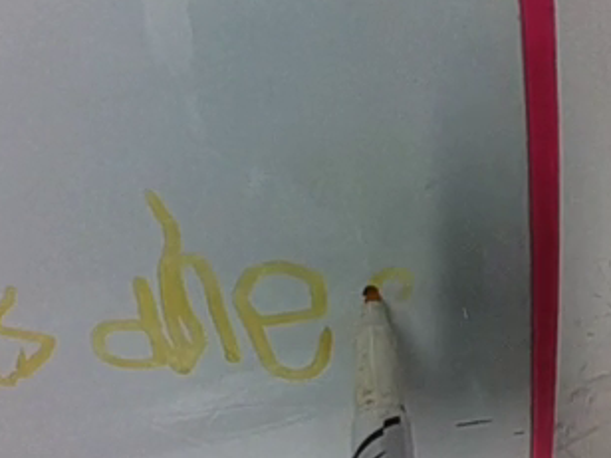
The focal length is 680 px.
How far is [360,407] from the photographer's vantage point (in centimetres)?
11.5

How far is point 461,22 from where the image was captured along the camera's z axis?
0.12m

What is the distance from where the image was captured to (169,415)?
17.0 centimetres

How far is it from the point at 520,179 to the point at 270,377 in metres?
0.07

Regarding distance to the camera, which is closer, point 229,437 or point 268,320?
point 268,320

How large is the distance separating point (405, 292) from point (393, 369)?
2.9cm

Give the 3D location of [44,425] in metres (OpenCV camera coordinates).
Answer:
(-0.072, 0.054, 0.174)

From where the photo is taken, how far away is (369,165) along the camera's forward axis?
0.440ft

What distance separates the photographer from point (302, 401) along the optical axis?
16.7cm

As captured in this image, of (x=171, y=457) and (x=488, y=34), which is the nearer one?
(x=488, y=34)

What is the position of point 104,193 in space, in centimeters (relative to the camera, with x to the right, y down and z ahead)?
(-4.2, -0.7, 13.8)

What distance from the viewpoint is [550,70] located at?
0.403 ft

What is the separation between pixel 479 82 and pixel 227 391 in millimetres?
95

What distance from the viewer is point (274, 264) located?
14.6 cm

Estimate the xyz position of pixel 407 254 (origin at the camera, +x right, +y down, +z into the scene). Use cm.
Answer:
(2.2, 0.6, 14.5)

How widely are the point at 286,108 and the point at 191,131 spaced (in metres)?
0.02

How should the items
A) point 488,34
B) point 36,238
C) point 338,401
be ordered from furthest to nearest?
point 338,401, point 36,238, point 488,34

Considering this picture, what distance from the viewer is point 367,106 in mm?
128

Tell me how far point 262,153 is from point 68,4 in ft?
0.15

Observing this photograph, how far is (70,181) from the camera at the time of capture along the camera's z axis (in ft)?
0.45

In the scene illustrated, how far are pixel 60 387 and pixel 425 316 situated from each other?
94mm

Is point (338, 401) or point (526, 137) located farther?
point (338, 401)

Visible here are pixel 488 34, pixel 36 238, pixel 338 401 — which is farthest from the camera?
pixel 338 401
